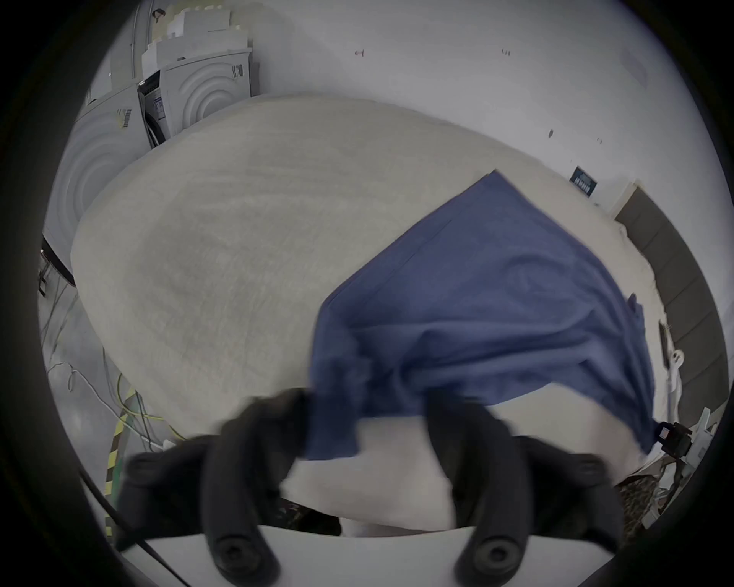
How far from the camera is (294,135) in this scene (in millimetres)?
341

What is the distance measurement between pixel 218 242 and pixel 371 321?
0.172m

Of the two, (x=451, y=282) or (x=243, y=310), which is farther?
(x=451, y=282)

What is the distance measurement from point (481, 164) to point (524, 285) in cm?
33.2

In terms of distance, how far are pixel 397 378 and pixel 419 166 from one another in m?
0.324

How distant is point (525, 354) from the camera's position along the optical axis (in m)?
0.158

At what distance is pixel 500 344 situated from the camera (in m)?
0.168

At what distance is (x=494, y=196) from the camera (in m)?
0.294

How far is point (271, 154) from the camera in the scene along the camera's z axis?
28.7cm

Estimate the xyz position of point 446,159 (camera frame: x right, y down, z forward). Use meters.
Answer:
(0.154, -0.263, 0.351)

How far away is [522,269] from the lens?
21.8 cm

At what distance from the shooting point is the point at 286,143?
1.031ft

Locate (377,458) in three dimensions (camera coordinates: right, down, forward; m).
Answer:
(0.007, 0.107, 0.115)

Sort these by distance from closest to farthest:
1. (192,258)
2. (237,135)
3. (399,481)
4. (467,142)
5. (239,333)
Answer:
(399,481) → (239,333) → (192,258) → (237,135) → (467,142)

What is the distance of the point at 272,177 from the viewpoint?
0.249 m

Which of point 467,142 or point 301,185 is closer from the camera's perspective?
point 301,185

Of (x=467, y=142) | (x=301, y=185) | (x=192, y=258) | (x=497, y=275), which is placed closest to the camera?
(x=192, y=258)

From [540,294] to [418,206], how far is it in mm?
183

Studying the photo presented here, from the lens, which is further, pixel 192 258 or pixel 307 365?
pixel 192 258

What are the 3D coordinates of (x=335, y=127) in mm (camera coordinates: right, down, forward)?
(-72, -368, 382)

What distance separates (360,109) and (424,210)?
1.929ft

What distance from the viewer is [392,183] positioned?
0.876ft

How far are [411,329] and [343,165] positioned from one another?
0.840ft
